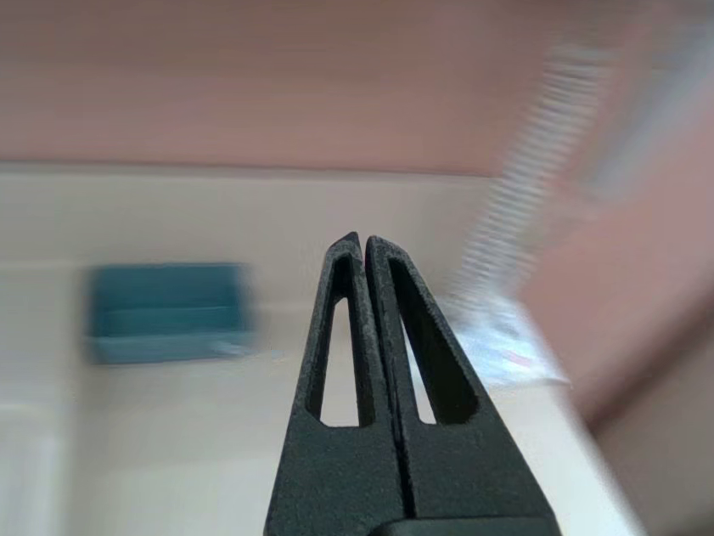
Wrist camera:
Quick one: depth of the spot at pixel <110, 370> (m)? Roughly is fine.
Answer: Around 0.40 meters
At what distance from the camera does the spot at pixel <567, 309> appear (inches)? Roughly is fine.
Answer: Around 24 inches
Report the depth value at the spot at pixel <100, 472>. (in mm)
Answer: Around 349 millimeters
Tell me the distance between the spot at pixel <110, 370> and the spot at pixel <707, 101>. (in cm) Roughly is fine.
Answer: Around 51 centimeters
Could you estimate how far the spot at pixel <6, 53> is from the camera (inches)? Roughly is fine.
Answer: Around 12 inches
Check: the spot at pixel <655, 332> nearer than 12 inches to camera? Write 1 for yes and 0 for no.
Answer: 0
